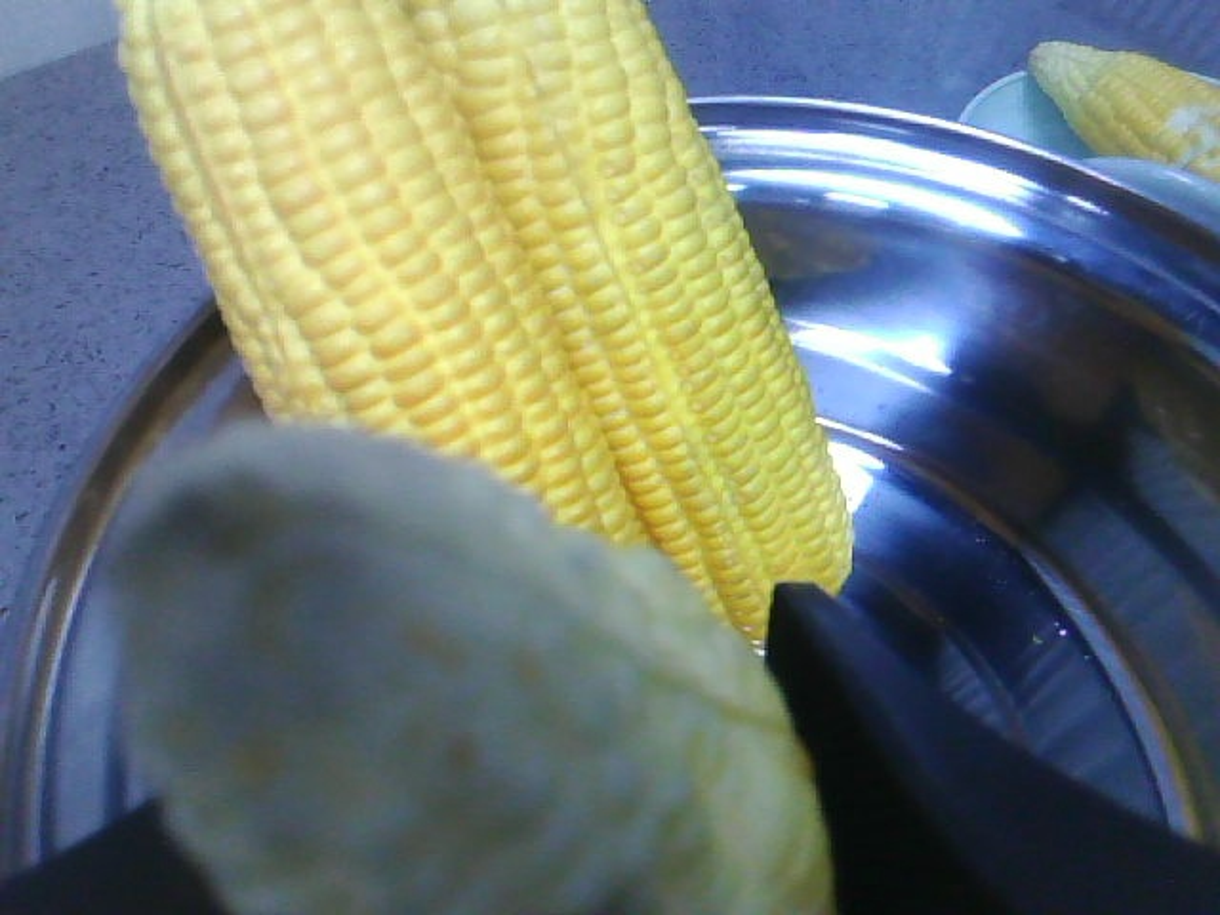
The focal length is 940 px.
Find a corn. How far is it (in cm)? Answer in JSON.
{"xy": [460, 210], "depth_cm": 14.0}
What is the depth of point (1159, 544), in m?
0.212
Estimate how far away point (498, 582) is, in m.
0.062
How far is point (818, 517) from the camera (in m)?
0.195
